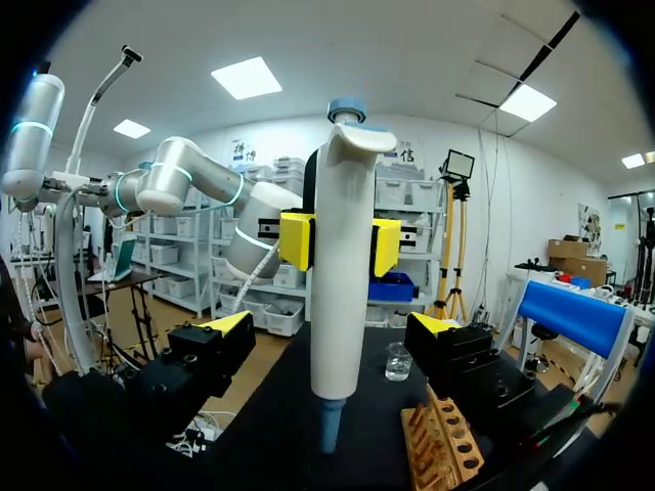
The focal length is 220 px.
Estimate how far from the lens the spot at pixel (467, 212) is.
2.21 m
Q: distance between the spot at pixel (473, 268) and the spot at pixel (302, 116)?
2.90 m
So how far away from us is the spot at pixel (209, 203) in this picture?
2.25 m
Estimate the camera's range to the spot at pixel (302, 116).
2.49 m
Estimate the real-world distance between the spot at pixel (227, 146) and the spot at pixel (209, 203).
0.98 m
